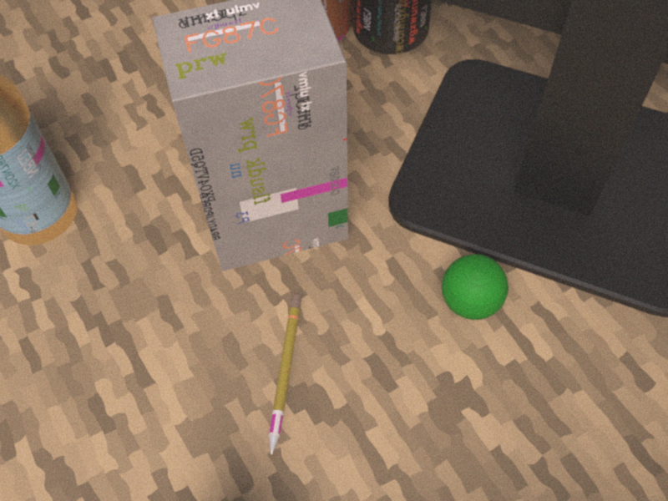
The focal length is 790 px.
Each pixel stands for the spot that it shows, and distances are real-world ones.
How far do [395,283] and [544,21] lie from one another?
19.2 centimetres

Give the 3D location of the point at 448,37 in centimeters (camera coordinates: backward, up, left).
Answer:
(-65.7, 17.6, -9.5)

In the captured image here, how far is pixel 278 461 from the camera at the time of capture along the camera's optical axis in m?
0.48

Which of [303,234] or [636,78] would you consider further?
[303,234]

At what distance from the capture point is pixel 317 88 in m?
0.42

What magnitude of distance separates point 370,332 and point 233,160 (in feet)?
0.50

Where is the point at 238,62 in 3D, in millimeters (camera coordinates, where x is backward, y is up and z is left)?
(-409, 97, 49)

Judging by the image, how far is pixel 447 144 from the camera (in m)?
0.59

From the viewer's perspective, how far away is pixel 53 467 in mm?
482

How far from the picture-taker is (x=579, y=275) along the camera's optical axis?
0.53m

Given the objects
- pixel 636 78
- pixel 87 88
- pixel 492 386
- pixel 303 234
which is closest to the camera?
pixel 636 78

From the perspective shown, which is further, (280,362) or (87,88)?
(87,88)

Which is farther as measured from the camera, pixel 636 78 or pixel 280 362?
pixel 280 362

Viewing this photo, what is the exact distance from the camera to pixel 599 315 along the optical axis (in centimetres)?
52.6

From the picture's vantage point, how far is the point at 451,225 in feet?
1.81

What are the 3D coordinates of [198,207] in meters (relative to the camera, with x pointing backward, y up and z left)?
(-0.576, 0.031, 0.099)

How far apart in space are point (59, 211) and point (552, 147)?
337mm

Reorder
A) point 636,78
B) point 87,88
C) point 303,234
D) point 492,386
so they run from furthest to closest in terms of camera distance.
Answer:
point 87,88, point 303,234, point 492,386, point 636,78

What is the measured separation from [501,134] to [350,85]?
0.13 metres

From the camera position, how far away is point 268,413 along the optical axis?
49.6 centimetres

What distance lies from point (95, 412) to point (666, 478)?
35.0cm

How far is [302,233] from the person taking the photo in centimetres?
53.6

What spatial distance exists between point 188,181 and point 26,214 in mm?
116
